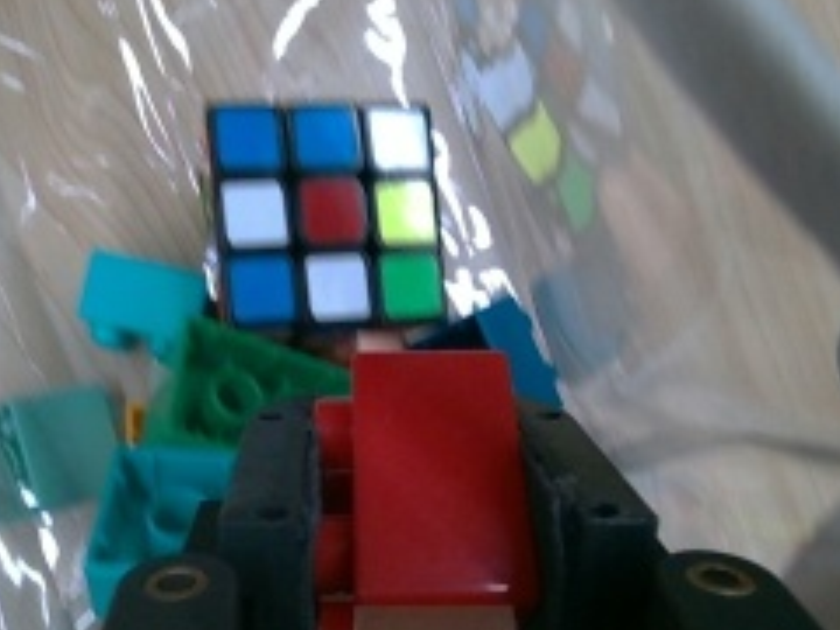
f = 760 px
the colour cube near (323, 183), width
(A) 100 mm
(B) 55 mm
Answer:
B
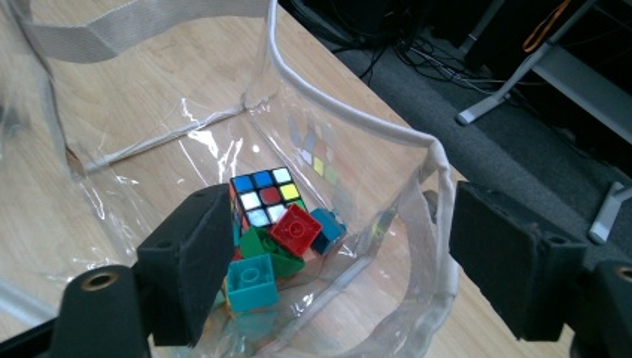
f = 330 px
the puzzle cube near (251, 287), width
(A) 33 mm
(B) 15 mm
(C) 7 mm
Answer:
A
